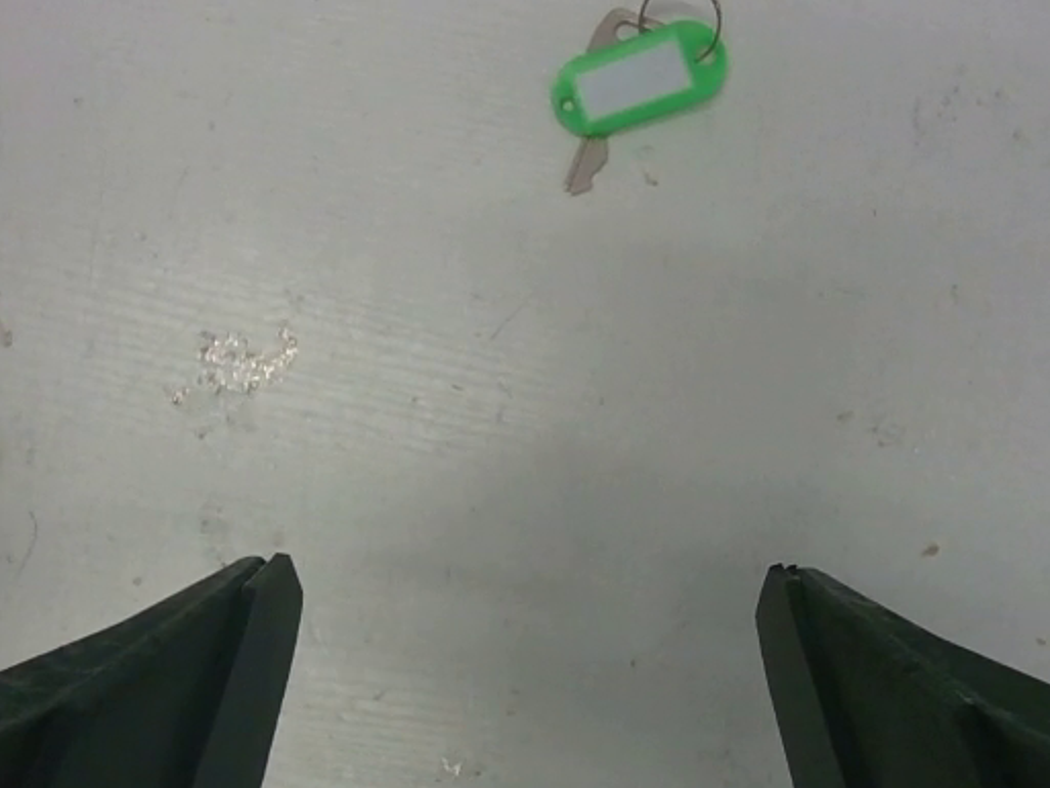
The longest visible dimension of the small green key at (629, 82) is 1.9 inches.
